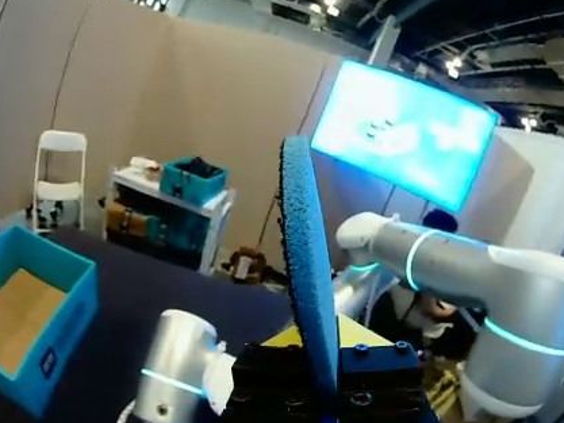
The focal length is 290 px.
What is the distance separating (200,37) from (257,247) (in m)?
1.839

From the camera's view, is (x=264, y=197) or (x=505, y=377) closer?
(x=505, y=377)

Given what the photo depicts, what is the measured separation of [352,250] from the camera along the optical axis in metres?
0.556

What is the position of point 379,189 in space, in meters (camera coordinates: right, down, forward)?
(0.698, -0.156, 1.975)

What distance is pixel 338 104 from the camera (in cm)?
171.5

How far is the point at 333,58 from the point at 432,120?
2.957 feet

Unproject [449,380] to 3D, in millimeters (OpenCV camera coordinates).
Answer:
(1257, 1365, 1682)

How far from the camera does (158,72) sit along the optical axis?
83.83 inches

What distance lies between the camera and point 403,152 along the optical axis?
61.73 inches

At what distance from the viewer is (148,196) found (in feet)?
5.436

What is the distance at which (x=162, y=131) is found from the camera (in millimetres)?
2266

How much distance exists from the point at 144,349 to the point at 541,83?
8.404 m

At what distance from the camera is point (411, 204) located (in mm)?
1913

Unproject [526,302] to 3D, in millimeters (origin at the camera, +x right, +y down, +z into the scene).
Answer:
(225, 89, 185)

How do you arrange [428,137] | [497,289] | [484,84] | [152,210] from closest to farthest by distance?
1. [497,289]
2. [428,137]
3. [152,210]
4. [484,84]

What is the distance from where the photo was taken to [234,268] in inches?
87.37

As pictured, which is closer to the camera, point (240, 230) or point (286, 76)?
point (286, 76)

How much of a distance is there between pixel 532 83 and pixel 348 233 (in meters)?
7.897

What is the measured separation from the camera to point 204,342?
38.5 cm

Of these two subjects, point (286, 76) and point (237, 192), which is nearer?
point (286, 76)

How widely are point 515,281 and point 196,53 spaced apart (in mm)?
2481

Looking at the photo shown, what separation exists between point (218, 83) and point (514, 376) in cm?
236.2

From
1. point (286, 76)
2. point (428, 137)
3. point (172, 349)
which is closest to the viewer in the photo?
point (172, 349)
